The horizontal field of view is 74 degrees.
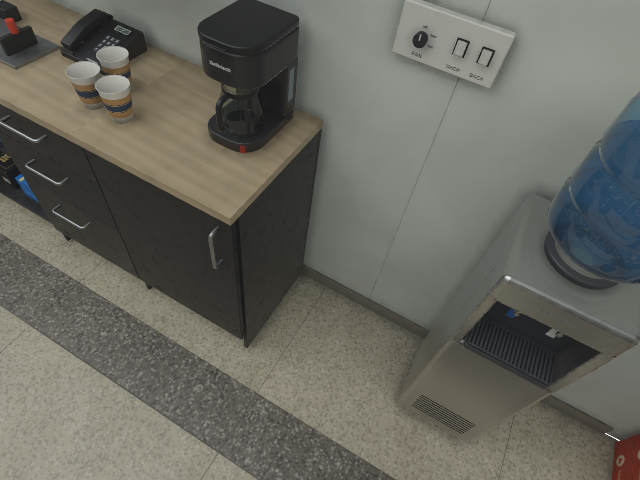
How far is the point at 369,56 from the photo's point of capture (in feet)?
3.720

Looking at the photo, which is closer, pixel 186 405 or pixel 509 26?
pixel 509 26

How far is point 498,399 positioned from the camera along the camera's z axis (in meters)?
1.315

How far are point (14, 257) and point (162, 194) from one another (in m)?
1.235

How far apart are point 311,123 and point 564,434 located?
5.264 ft

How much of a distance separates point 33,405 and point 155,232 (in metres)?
0.851

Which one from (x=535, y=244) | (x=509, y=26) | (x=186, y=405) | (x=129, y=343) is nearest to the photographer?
(x=509, y=26)

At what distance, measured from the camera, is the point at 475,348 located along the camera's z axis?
1175 mm

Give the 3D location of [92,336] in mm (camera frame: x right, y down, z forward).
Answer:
(-949, 403, 1763)

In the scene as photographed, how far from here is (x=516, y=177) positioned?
116.3 cm

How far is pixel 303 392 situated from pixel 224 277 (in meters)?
0.653

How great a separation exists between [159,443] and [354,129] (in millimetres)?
1316

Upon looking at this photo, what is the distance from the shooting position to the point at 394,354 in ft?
6.106

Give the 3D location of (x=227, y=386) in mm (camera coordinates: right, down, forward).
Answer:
(-372, 590, 1700)

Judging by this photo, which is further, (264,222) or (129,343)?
(129,343)

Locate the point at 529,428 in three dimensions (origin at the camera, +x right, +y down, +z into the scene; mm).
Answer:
(858, 772, 1730)

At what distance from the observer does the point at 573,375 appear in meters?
1.071

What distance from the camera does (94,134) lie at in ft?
3.945

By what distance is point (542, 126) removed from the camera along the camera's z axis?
3.398 ft

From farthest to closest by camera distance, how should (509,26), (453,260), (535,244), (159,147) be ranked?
1. (453,260)
2. (159,147)
3. (535,244)
4. (509,26)

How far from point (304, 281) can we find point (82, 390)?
1010mm

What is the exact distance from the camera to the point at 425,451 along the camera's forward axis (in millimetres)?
1633

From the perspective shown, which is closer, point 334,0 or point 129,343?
point 334,0
